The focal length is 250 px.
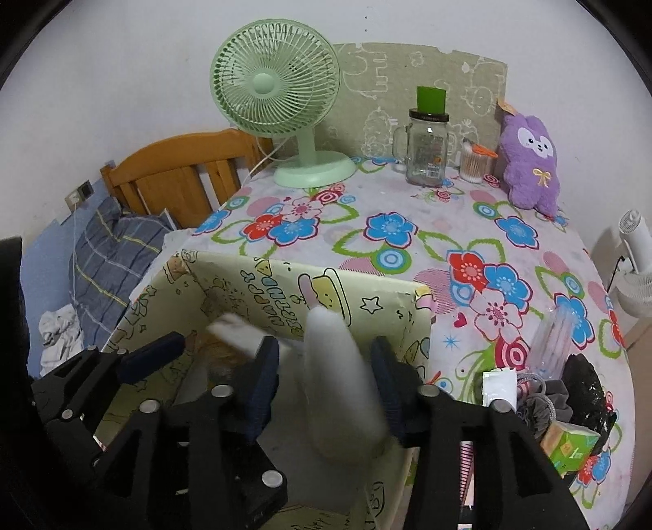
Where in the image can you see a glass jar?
(426, 147)

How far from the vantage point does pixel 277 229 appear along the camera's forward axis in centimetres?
36.7

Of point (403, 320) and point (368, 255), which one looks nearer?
point (403, 320)

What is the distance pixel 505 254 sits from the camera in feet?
0.912

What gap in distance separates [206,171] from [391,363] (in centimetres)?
81.9

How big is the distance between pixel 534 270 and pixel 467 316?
5.96 inches

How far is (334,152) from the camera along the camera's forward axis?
0.523 meters

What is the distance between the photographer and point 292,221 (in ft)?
1.233

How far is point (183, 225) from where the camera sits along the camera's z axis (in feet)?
2.866

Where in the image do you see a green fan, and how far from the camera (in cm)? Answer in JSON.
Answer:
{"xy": [281, 98], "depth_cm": 29.8}

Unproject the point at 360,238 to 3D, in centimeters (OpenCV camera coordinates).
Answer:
(4.9, -5.4, 32.8)

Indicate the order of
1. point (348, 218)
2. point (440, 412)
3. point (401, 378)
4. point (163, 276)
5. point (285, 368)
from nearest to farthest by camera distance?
point (440, 412)
point (401, 378)
point (163, 276)
point (285, 368)
point (348, 218)

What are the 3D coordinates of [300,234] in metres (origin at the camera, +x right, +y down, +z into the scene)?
(-0.033, -0.064, 0.350)

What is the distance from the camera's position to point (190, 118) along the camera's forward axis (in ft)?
1.842

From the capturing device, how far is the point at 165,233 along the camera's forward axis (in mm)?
773

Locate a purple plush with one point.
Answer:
(530, 159)

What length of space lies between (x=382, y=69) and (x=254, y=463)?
61.5cm

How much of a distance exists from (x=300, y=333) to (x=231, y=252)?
0.200 m

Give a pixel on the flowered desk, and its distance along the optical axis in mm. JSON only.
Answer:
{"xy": [408, 261], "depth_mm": 289}

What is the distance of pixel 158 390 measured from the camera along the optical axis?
162 millimetres

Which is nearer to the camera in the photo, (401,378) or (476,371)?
(401,378)
